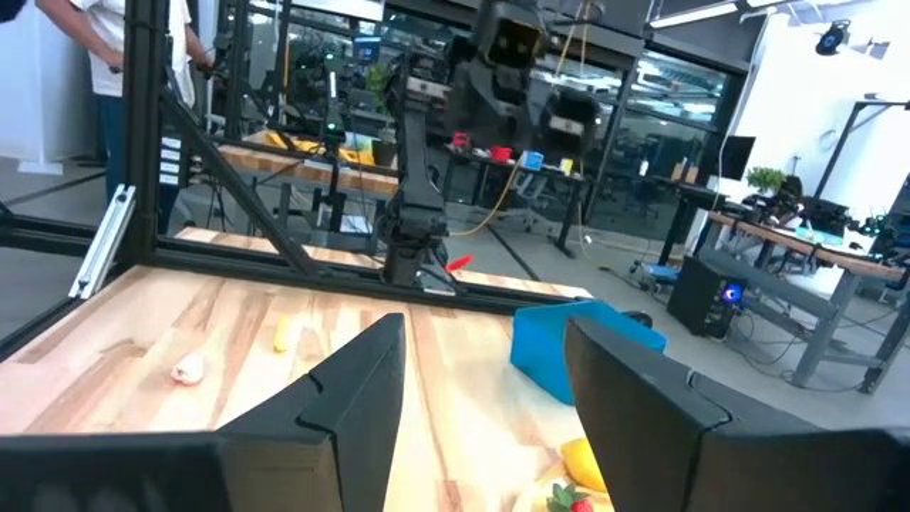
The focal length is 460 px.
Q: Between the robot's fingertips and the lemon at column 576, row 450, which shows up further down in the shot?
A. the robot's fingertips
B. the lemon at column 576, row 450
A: B
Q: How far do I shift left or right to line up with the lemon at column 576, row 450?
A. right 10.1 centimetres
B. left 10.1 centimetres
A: A
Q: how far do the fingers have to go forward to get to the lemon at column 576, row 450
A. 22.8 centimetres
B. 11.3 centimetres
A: A
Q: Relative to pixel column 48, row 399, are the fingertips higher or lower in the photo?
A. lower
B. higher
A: B
